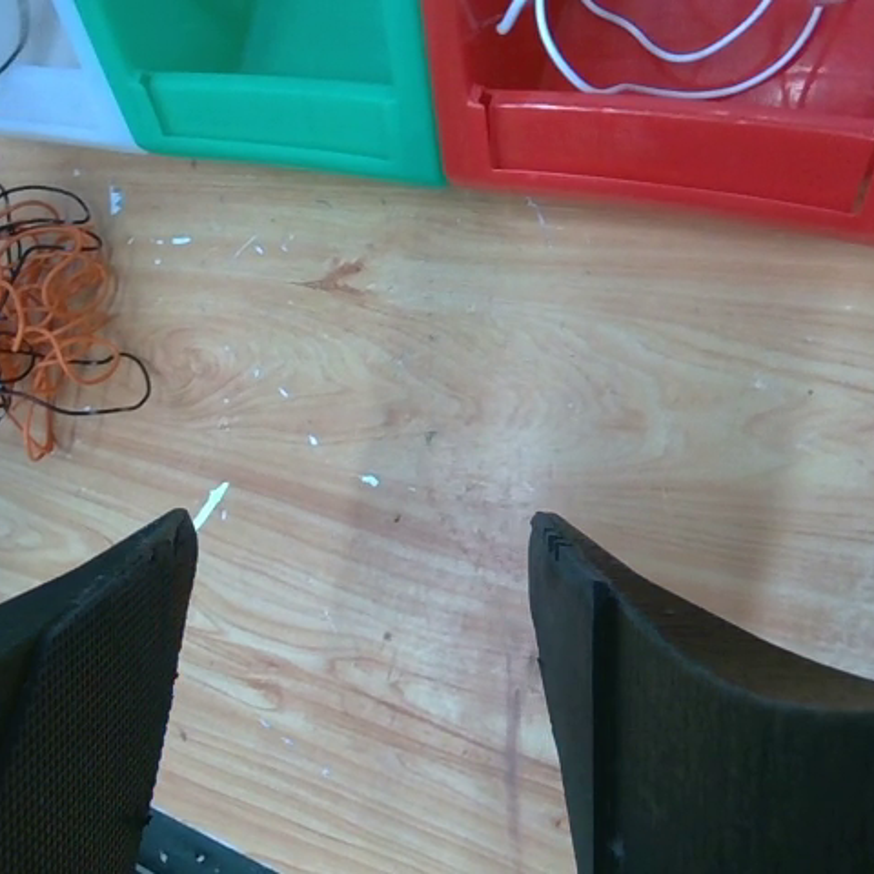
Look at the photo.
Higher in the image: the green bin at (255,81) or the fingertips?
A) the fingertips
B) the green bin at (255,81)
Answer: B
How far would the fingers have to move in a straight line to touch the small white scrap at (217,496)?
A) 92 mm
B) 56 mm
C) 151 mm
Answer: C
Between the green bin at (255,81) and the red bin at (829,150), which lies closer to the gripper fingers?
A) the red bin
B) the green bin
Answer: A
